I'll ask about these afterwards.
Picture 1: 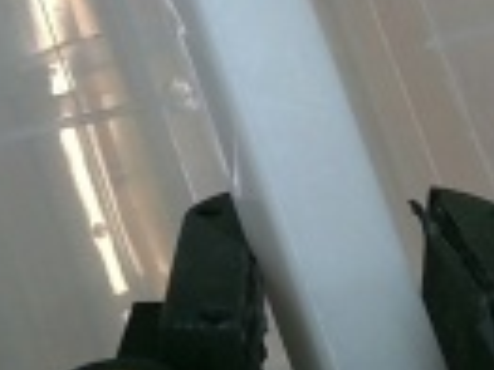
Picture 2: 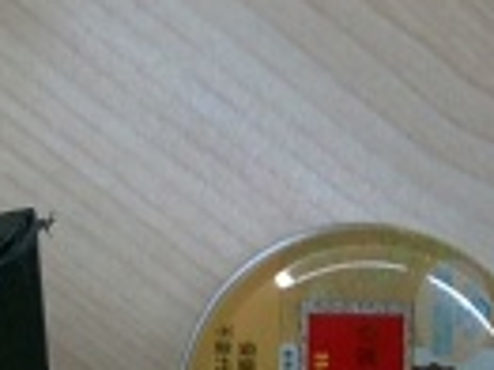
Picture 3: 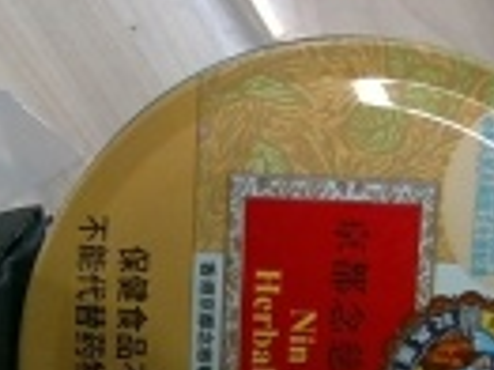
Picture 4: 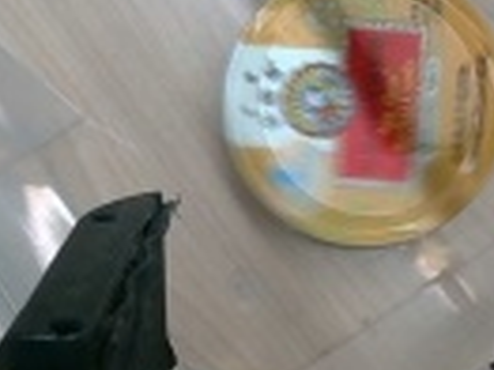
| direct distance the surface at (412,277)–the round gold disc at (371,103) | 2.0 inches |
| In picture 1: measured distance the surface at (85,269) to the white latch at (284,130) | 9.0 inches |
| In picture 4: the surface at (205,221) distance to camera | 8.9 inches |
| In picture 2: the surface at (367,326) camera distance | 5.9 inches |
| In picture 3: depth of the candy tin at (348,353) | 3.1 inches |
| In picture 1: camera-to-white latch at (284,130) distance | 3.7 inches |
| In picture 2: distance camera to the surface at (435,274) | 6.0 inches |
